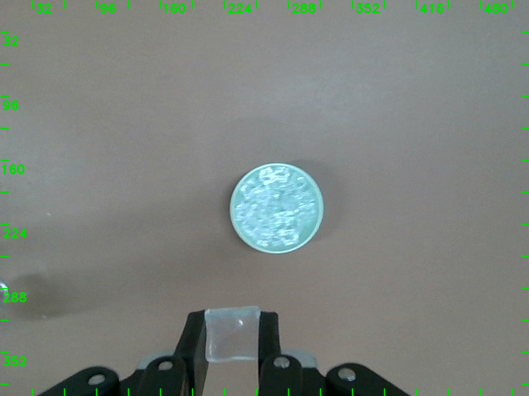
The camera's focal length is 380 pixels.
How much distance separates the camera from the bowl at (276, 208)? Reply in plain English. Measured from the camera, the bowl at (276, 208) is 58.3 cm away.
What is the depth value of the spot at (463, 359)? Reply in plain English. In this image, the depth of the spot at (463, 359) is roughly 65.2 cm.
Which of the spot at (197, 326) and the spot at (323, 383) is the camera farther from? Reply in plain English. Of the spot at (197, 326) and the spot at (323, 383), the more distant from the viewpoint is the spot at (197, 326).
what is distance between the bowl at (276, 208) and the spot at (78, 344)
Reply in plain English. The real-world distance between the bowl at (276, 208) and the spot at (78, 344) is approximately 41.9 cm.
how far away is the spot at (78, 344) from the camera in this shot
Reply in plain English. The distance from the camera to the spot at (78, 344) is 65.3 cm.
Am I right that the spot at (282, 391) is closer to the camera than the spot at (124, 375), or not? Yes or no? yes
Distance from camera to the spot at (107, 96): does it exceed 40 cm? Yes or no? yes
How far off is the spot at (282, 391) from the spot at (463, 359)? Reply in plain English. The spot at (282, 391) lies at a distance from the spot at (463, 359) of about 67.9 cm.
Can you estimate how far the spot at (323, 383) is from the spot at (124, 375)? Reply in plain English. The vector from the spot at (124, 375) to the spot at (323, 383) has a length of 65.6 cm.
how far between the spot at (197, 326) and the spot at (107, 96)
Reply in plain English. A straight line from the spot at (197, 326) to the spot at (107, 96) would be 53.9 cm long.
